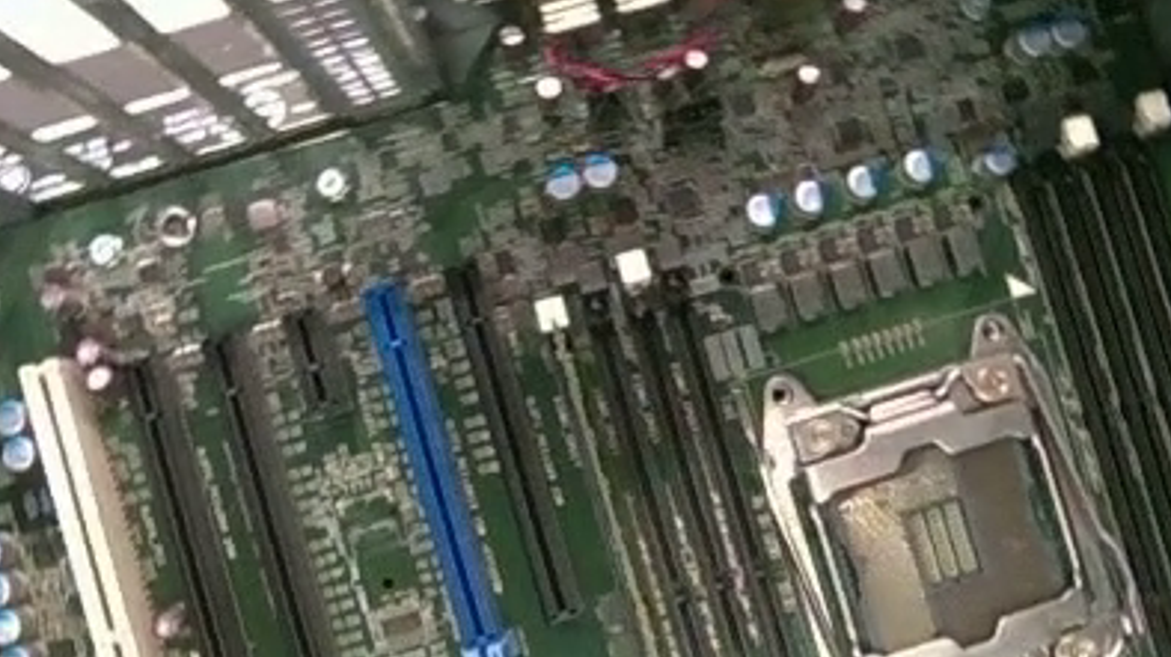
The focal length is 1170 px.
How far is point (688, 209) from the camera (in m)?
0.298
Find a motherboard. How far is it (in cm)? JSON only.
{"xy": [771, 405], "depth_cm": 29.8}
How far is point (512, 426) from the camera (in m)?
0.287
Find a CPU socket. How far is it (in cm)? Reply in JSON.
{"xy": [937, 515], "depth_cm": 29.8}
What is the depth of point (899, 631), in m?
0.294
